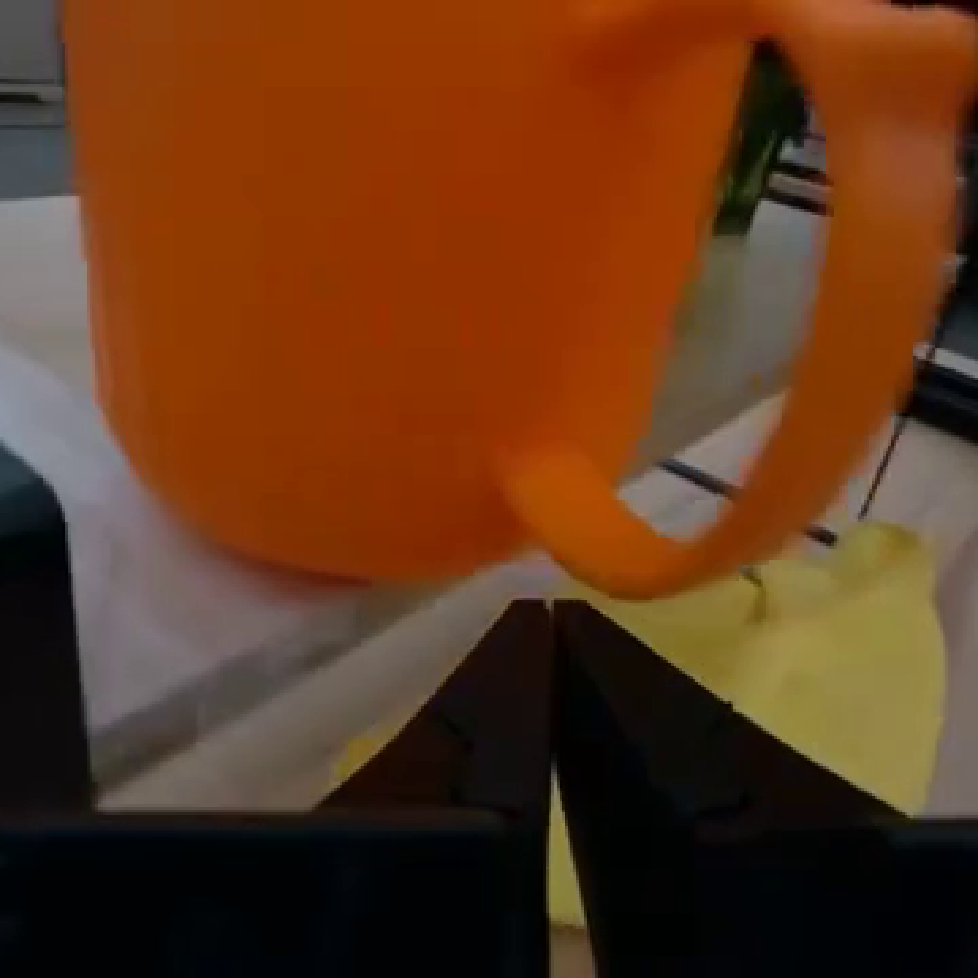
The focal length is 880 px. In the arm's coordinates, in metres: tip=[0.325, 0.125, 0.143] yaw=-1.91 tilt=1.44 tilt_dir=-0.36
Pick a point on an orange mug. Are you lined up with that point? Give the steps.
Orange mug: at (397, 177)
Going straight down, the gripper lands at: (565, 652)
Offset right in the image: about -0.028 m
Offset up in the image: about 0.003 m
Image right, in the arm's axes = (cos(yaw), sin(yaw)) = (cos(-1.91), sin(-1.91)) = (-0.333, -0.943)
Image up, in the arm's axes = (-sin(yaw), cos(yaw)) = (0.943, -0.333)
Move = offset right * image right + offset up * image up = -0.028 * (-0.333, -0.943) + 0.003 * (0.943, -0.333) = (0.012, 0.025) m
Target = tip + move = (0.325, 0.125) + (0.012, 0.025) = (0.337, 0.150) m
Distance to move = sqrt(0.012^2 + 0.025^2) = 0.028 m
Lined up (within 0.02 m)? 0.028 >= 0.02, so no
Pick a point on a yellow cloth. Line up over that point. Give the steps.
Yellow cloth: at (813, 647)
Going straight down, the gripper lands at: (565, 652)
Offset right in the image: about 0.124 m
Offset up in the image: about 0.163 m
Image right, in the arm's axes = (cos(yaw), sin(yaw)) = (cos(-1.91), sin(-1.91)) = (-0.333, -0.943)
Image up, in the arm's axes = (-sin(yaw), cos(yaw)) = (0.943, -0.333)
Move = offset right * image right + offset up * image up = 0.124 * (-0.333, -0.943) + 0.163 * (0.943, -0.333) = (0.112, -0.171) m
Target = tip + move = (0.325, 0.125) + (0.112, -0.171) = (0.437, -0.046) m
Distance to move = sqrt(0.112^2 + (-0.171)^2) = 0.204 m
Lined up already (within 0.02 m)? 0.204 >= 0.02, so no
